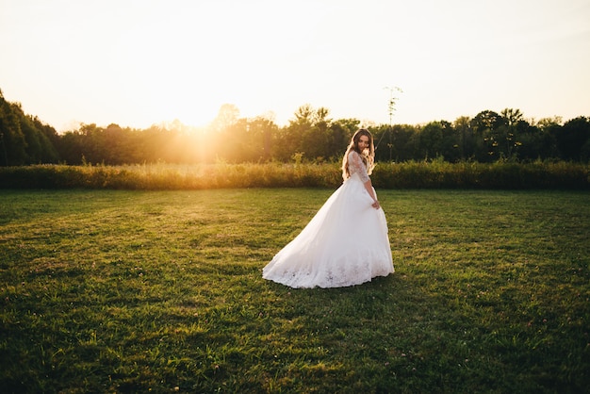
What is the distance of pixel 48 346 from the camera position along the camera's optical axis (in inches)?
146

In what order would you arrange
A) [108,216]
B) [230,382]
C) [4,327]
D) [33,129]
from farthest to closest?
[33,129], [108,216], [4,327], [230,382]

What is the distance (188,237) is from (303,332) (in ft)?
17.4

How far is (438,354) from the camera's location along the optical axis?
3.58 m

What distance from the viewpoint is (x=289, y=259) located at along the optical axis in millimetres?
5762

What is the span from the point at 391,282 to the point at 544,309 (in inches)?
81.8

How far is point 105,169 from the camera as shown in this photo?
19.5 meters

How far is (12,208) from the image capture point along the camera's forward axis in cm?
1228

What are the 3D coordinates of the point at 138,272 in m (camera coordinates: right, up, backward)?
(-2.87, -1.39, -5.96)

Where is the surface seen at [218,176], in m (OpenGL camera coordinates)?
(-4.54, 1.20, -19.23)

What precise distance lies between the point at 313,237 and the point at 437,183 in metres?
14.8

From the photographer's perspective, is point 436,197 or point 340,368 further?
point 436,197

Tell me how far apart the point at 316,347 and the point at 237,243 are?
4529mm

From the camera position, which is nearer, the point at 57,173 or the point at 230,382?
the point at 230,382

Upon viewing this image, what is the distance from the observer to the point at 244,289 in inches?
206

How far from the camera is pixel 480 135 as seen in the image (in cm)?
4203

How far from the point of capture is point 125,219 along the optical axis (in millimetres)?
10570

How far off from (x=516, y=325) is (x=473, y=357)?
1045 mm

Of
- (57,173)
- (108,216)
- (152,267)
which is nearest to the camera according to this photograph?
(152,267)

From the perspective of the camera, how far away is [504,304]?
15.4 ft

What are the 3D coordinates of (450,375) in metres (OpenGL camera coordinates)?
(1.57, -1.80, -3.28)

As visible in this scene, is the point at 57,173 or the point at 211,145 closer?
the point at 57,173

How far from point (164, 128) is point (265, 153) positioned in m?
20.1
